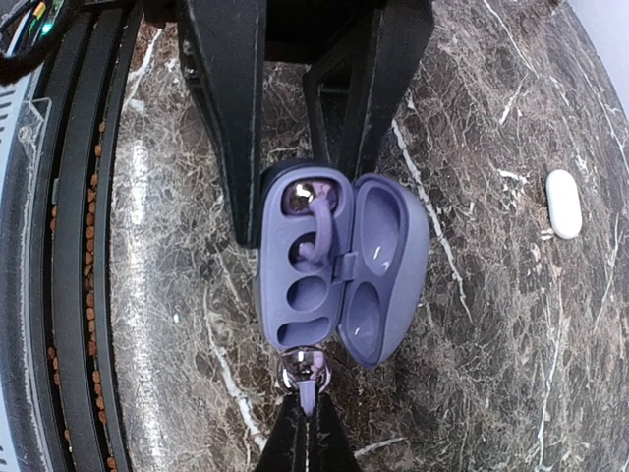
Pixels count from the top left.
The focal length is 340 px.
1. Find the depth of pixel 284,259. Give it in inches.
3.7 in
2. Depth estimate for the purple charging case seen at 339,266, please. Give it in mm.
103 mm
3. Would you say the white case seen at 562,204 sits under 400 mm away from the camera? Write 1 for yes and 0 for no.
1
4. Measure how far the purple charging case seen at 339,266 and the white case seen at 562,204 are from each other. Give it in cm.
27.1 cm
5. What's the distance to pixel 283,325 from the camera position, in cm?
10.7 cm
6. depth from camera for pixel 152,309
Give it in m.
0.181 m
